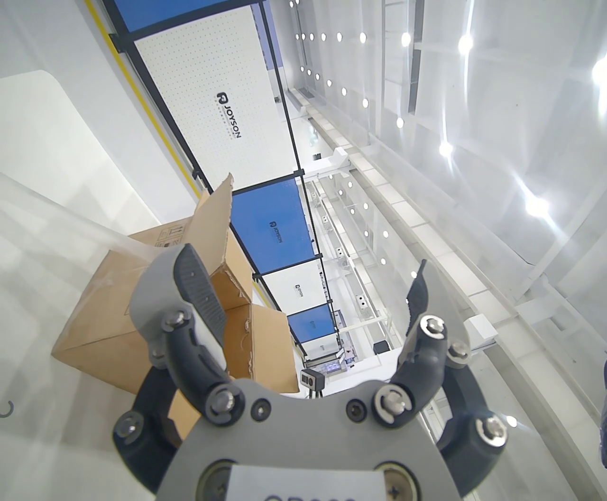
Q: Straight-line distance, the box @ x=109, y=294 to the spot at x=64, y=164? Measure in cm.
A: 24 centimeters.
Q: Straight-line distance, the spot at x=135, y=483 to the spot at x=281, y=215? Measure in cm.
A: 285 centimeters.
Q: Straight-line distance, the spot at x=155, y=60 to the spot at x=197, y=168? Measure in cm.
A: 94 centimeters.
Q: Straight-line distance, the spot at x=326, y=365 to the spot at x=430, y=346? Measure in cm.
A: 743 centimeters.
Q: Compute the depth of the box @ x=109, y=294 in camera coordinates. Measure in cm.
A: 32 centimeters.
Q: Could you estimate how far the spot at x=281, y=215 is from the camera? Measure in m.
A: 3.04 meters.
